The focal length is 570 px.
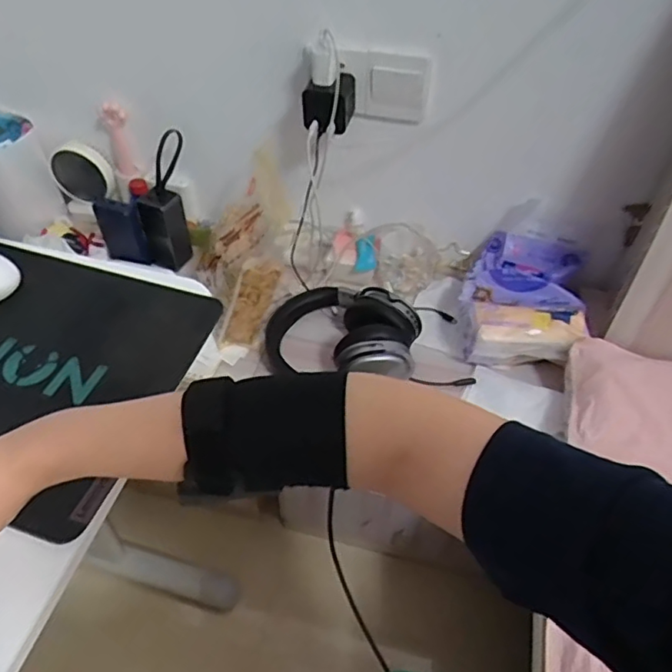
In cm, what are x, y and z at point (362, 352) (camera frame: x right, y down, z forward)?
(3.5, 2.2, 75.1)

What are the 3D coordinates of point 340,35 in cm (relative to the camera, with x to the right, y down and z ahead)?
(0.7, -44.7, 84.6)

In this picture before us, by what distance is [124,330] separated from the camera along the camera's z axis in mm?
524

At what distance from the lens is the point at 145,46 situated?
3.015 feet

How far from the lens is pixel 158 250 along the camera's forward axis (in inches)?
37.33

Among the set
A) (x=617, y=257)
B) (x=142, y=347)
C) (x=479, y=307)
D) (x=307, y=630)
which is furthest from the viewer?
(x=307, y=630)

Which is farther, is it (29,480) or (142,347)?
(142,347)

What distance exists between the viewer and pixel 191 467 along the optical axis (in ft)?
1.068

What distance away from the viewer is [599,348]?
75.4 centimetres

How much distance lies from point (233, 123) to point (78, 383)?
2.056 feet

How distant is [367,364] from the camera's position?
29.69 inches

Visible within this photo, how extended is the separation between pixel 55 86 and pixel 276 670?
1273mm

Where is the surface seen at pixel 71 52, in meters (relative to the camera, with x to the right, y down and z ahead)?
(-0.441, -0.472, 0.947)

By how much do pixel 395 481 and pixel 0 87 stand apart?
1.023 m

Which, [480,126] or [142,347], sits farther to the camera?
[480,126]

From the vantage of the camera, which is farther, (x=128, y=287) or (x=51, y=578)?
(x=128, y=287)

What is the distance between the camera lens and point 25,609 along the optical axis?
14.66 inches

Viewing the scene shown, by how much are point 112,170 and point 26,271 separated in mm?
473

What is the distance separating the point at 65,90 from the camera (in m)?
0.990

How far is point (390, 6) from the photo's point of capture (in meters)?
0.720

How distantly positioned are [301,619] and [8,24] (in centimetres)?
127.6

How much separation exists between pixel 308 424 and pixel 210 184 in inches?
33.36

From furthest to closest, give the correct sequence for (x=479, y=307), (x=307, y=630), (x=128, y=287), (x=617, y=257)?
(x=307, y=630), (x=617, y=257), (x=479, y=307), (x=128, y=287)
